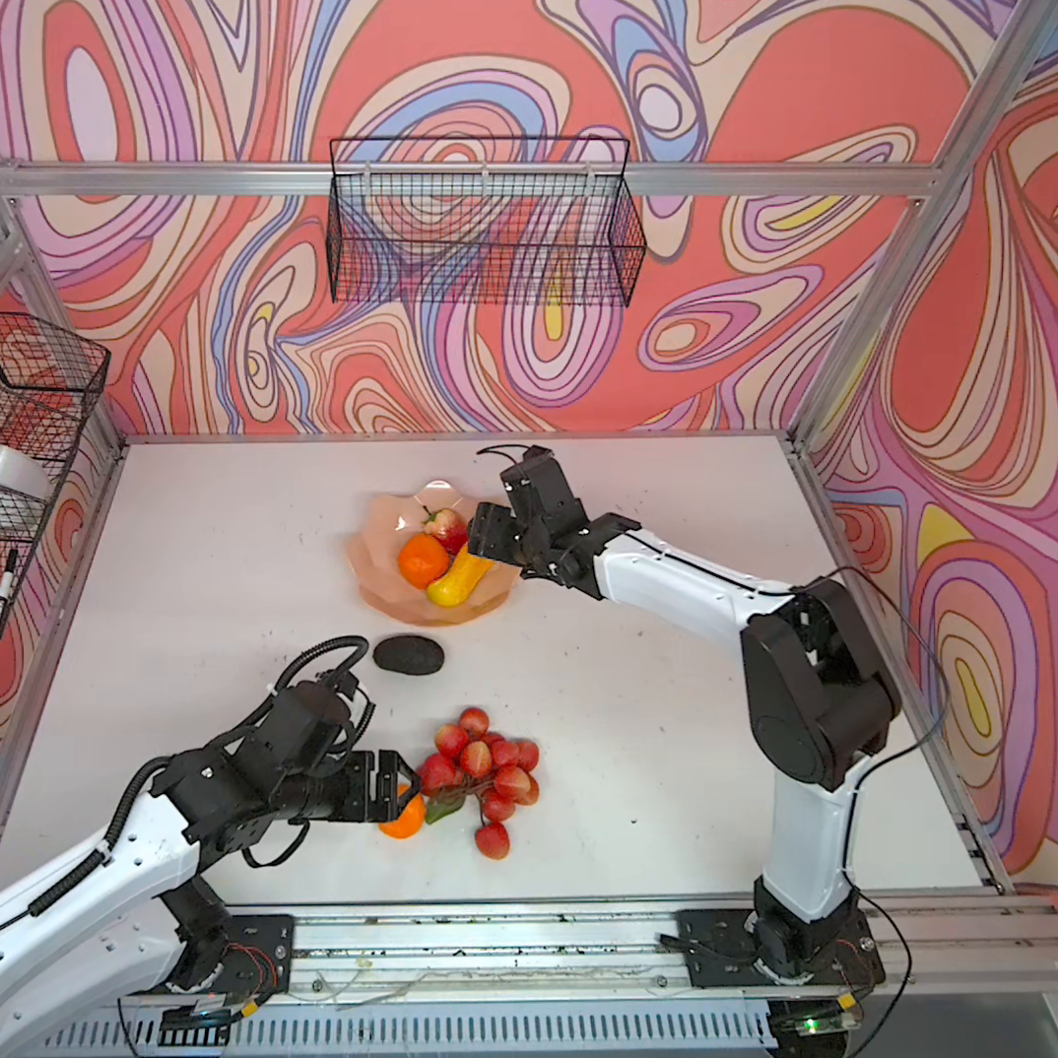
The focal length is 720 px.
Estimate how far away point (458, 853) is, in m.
0.82
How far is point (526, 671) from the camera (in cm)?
95.1
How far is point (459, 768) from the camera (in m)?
0.82
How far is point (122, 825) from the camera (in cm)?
51.8
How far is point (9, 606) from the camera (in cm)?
66.0
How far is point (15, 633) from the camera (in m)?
0.99
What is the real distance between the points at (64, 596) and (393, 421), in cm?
59.0
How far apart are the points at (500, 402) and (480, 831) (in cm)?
69.6
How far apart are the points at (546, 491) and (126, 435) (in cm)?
84.8
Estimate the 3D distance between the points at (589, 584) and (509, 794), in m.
0.26
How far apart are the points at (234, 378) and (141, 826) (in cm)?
80.3
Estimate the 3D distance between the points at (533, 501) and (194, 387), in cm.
69.2
